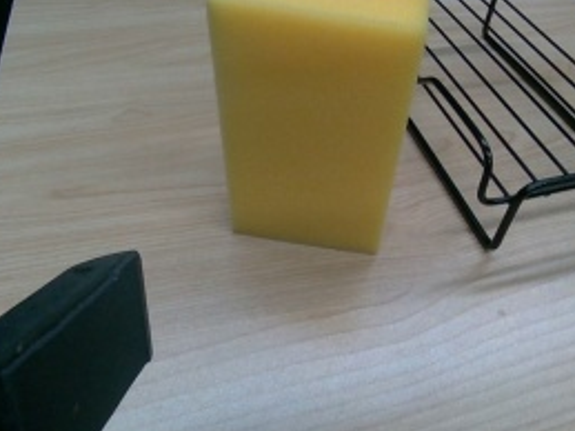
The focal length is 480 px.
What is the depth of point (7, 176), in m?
0.24
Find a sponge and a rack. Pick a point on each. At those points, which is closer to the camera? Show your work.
Sponge: pixel (316, 36), depth ~ 14.9 cm
Rack: pixel (547, 123), depth ~ 30.4 cm
Depths: 14.9 < 30.4
Closer to the camera: sponge
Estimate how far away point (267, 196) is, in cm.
20.5
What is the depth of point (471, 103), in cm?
31.0
